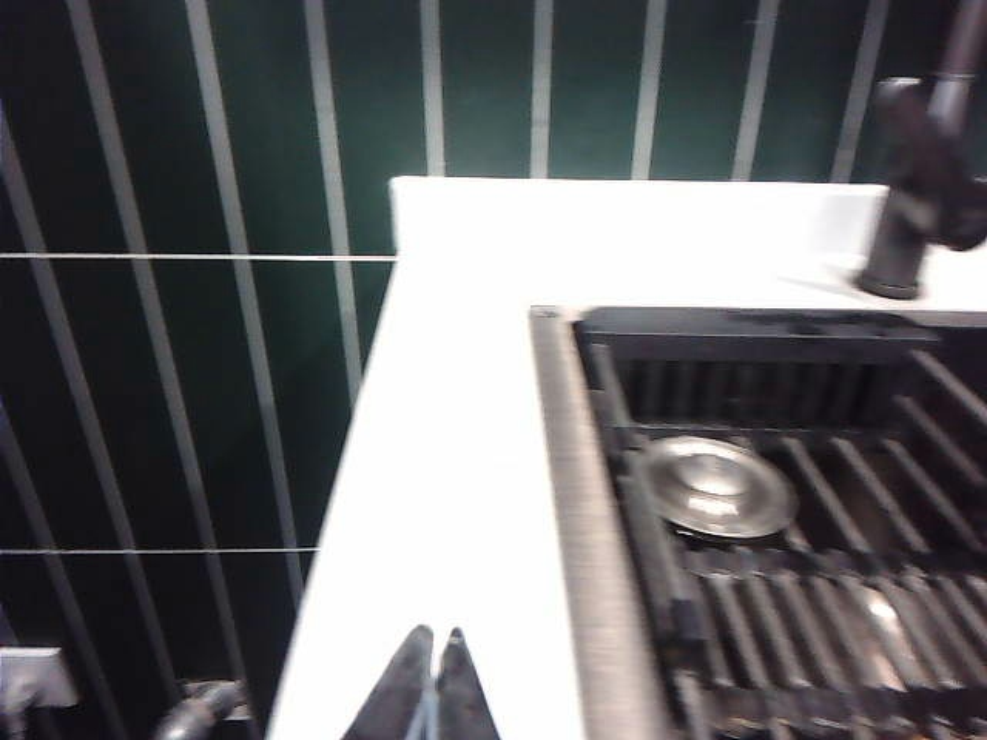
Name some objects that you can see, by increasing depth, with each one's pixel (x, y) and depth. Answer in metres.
- round metal lid: [719, 487], 0.376 m
- black faucet: [932, 196], 0.410 m

